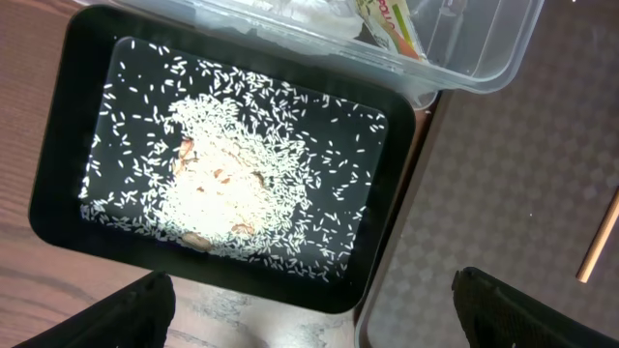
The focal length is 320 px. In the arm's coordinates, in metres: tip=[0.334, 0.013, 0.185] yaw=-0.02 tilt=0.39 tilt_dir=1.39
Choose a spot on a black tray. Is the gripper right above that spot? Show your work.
Black tray: pixel (102, 24)
Going straight down, the gripper lands at: (296, 196)
Gap right in the image ≈ -0.153 m
Gap up in the image ≈ 0.138 m
Image right, in the arm's axes = (cos(yaw), sin(yaw)) = (cos(-0.02), sin(-0.02)) = (1.000, -0.020)
Image up, in the arm's axes = (-sin(yaw), cos(yaw)) = (0.020, 1.000)
Move = gap right * image right + gap up * image up = -0.153 * (1.000, -0.020) + 0.138 * (0.020, 1.000) = (-0.150, 0.141) m
Goal = tip + move = (0.334, 0.013) + (-0.150, 0.141) = (0.184, 0.154) m
Distance to move = sqrt((-0.150)^2 + 0.141^2) = 0.206 m
Lined up (within 0.02 m)? 0.206 >= 0.02, so no
